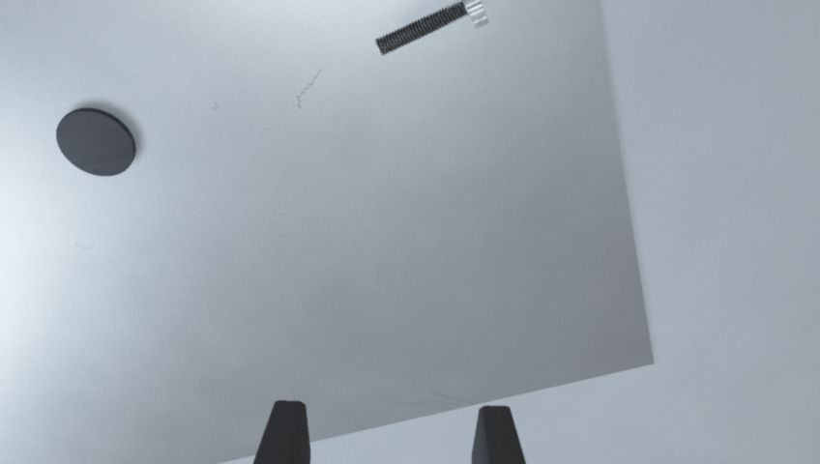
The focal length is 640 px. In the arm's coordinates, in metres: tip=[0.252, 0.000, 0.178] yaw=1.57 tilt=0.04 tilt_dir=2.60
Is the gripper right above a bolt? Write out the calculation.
Bolt: at (432, 24)
Going straight down, the gripper lands at: (392, 121)
Gap right in the picture ≈ 0.009 m
Gap up in the picture ≈ 0.032 m
Picture right, in the arm's axes = (cos(yaw), sin(yaw)) = (cos(1.57), sin(1.57)) = (0.001, 1.000)
Picture up, in the arm's axes = (-sin(yaw), cos(yaw)) = (-1.000, 0.001)
Move = gap right × picture right + gap up × picture up = 0.009 × (0.001, 1.000) + 0.032 × (-1.000, 0.001) = (-0.032, 0.009) m
Target = tip + move = (0.252, 0.000) + (-0.032, 0.009) = (0.220, 0.009) m
Length of the move = √((-0.032)² + 0.009²) = 0.033 m
Lined up (within 0.02 m)? 0.033 ≥ 0.02, so no
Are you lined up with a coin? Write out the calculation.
Coin: at (96, 142)
Going straight down, the gripper lands at: (392, 121)
Gap right in the picture ≈ -0.088 m
Gap up in the picture ≈ -0.008 m
Picture right, in the arm's axes = (cos(yaw), sin(yaw)) = (cos(1.57), sin(1.57)) = (0.001, 1.000)
Picture up, in the arm's axes = (-sin(yaw), cos(yaw)) = (-1.000, 0.001)
Move = gap right × picture right + gap up × picture up = -0.088 × (0.001, 1.000) + (-0.008) × (-1.000, 0.001) = (0.008, -0.088) m
Target = tip + move = (0.252, 0.000) + (0.008, -0.088) = (0.260, -0.088) m
Length of the move = √(0.008² + (-0.088)²) = 0.088 m
Lined up (within 0.02 m)? 0.088 ≥ 0.02, so no
